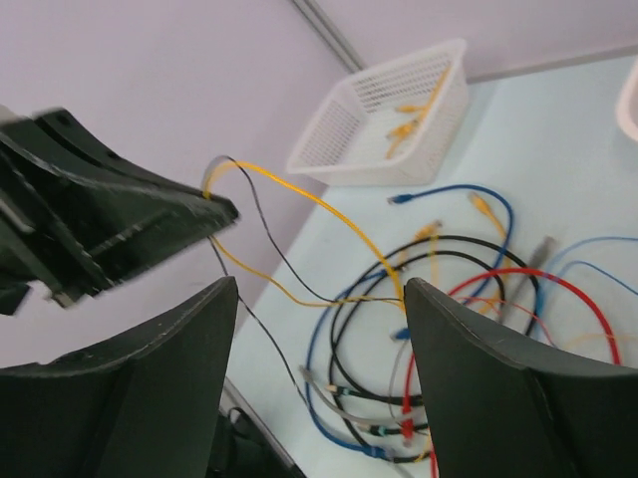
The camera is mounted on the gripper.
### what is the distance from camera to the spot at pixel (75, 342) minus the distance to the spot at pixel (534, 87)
Around 9.4 cm deeper.

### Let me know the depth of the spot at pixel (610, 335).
The camera is 34.8 cm from the spot at pixel (610, 335).

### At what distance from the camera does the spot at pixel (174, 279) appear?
77.6 cm from the camera.

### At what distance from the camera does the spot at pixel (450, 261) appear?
Around 53.9 cm.

